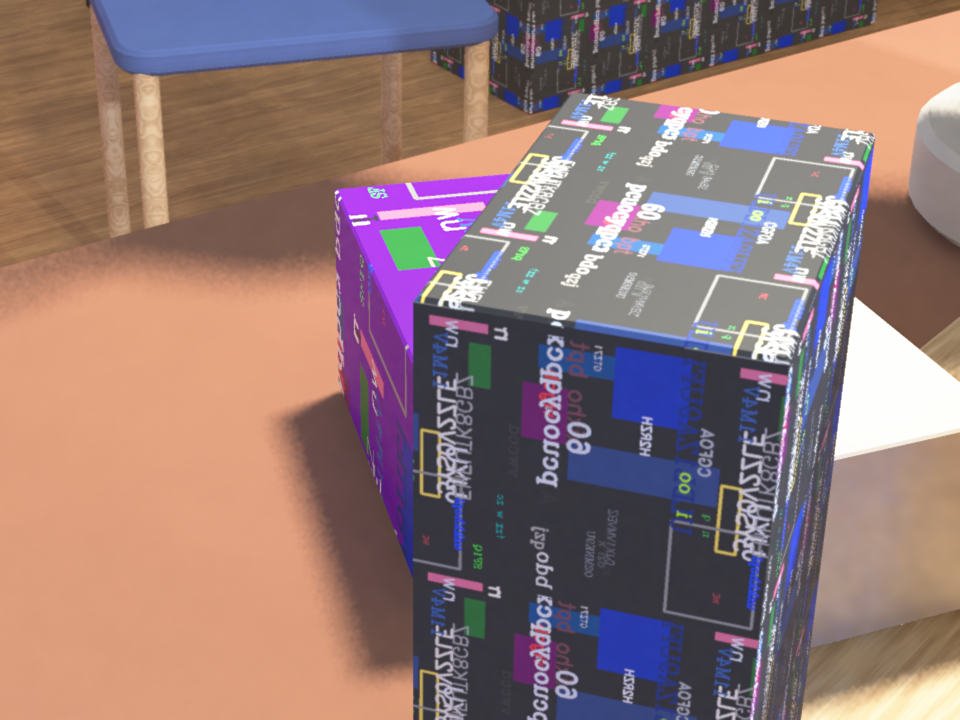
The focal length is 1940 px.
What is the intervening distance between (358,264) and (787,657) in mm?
234

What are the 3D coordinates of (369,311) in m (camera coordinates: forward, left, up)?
(0.573, 0.033, 0.014)

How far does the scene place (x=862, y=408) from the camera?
20.42 inches

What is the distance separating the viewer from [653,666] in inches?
13.34

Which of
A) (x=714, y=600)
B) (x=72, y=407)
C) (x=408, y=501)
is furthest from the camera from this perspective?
(x=72, y=407)

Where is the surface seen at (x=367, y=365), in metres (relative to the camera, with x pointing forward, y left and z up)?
(0.587, 0.034, -0.002)

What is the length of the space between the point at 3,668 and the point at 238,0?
1803 mm

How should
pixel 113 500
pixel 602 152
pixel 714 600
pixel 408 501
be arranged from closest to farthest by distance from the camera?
pixel 714 600 → pixel 602 152 → pixel 408 501 → pixel 113 500

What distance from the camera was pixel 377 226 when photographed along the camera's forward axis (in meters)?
0.588

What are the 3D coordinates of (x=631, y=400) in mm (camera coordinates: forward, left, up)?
(315, -25, -7)

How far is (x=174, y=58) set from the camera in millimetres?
2108

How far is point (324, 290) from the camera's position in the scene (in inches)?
27.97

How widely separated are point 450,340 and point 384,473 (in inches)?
10.33

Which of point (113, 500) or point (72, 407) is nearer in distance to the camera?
point (113, 500)

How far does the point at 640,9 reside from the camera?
319.5 centimetres

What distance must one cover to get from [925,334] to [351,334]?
21.4 cm

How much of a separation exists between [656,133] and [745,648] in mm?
106

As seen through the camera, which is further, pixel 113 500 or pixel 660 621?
pixel 113 500

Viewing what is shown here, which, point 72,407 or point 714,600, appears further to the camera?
point 72,407

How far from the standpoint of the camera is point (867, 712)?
0.506 m

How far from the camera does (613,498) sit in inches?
12.78

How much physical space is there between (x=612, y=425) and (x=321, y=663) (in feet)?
0.744

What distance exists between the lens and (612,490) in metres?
0.324
